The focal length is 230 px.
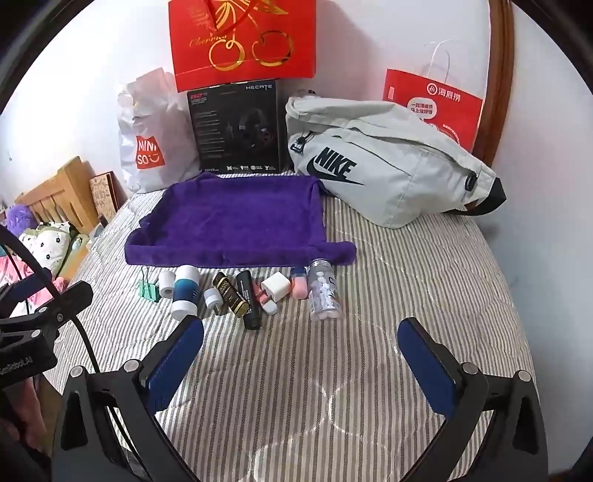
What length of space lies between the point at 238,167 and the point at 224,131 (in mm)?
102

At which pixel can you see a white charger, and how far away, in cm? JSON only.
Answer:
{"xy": [276, 287], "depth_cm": 28.0}

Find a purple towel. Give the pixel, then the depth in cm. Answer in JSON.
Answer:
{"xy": [237, 226], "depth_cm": 38.9}

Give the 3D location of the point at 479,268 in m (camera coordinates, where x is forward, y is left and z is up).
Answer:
(0.326, -0.327, -0.029)

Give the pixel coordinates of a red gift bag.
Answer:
[244, 40]

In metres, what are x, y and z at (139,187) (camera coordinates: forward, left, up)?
(0.484, 0.437, 0.176)

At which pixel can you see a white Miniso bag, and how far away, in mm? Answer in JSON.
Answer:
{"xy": [151, 137], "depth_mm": 368}

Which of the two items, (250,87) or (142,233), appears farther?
(250,87)

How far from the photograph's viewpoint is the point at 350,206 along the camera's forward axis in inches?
16.60

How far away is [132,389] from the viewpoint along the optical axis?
0.050 m

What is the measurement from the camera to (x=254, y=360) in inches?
9.33

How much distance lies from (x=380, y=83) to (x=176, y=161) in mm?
523

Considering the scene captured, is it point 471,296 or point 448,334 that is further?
point 471,296

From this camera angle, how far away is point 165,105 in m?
0.356

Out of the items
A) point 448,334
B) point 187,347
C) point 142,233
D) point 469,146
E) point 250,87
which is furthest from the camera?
point 469,146

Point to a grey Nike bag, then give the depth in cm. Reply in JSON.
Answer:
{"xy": [384, 164], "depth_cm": 32.4}

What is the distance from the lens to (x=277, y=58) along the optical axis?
1.036 feet

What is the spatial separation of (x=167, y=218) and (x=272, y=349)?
34.2cm

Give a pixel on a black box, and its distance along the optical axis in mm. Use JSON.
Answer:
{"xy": [235, 130], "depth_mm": 446}

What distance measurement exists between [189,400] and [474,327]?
38.9 centimetres

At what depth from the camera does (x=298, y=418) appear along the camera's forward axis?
192 mm

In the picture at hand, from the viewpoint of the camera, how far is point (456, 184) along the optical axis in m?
0.295

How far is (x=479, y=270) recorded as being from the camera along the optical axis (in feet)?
1.059
